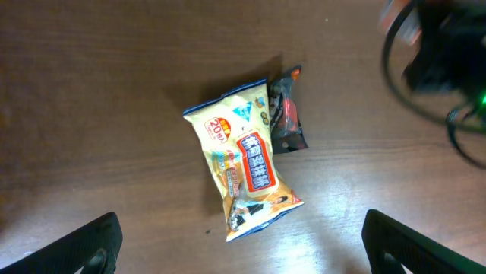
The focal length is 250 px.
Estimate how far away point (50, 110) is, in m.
0.325
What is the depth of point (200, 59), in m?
0.367
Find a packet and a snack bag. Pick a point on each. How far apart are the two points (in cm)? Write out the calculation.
Packet: at (285, 129), depth ≈ 38.4 cm
Snack bag: at (230, 120), depth ≈ 35.9 cm
Gap across the image ≈ 8.5 cm
Depth gap = 38.4 - 35.9 = 2.5 cm
Total distance = √(gap across the image² + depth gap²) = √(8.5² + 2.5²) = 8.9 cm
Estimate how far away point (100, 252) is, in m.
0.082
